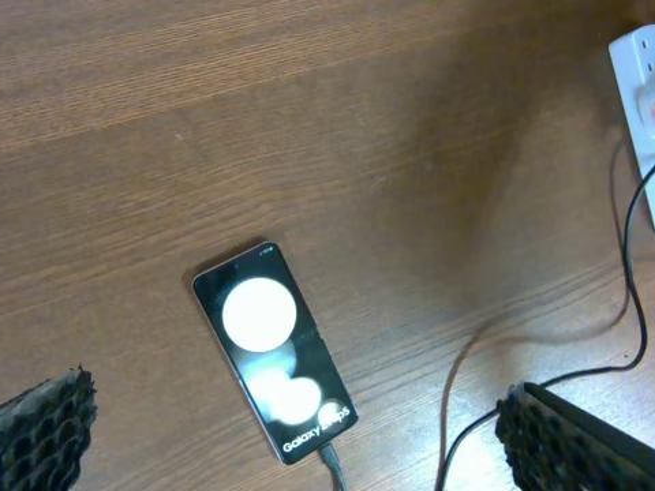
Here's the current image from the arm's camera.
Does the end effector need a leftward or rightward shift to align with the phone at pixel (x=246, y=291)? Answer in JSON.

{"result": "left"}

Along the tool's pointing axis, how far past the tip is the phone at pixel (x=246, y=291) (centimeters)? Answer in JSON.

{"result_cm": 21}

